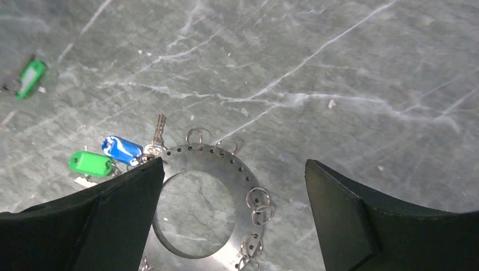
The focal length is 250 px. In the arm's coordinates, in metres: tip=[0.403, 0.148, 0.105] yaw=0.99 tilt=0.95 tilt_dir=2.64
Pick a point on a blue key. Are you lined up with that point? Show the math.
Blue key: pixel (121, 149)
Spot straight below the gripper: (248, 160)
Error right in the image ≈ -0.133 m
Error up in the image ≈ 0.010 m
Image right, in the arm's axes = (cos(yaw), sin(yaw)) = (cos(0.99), sin(0.99)) = (0.549, 0.836)
Image up, in the arm's axes = (-sin(yaw), cos(yaw)) = (-0.836, 0.549)
Move = error right * image right + error up * image up = -0.133 * (0.549, 0.836) + 0.010 * (-0.836, 0.549) = (-0.081, -0.106) m
New position = tip + move = (0.403, 0.148) + (-0.081, -0.106) = (0.322, 0.042) m
Length of the move = sqrt((-0.081)^2 + (-0.106)^2) = 0.133 m
Lined up (within 0.02 m)? 0.133 >= 0.02, so no
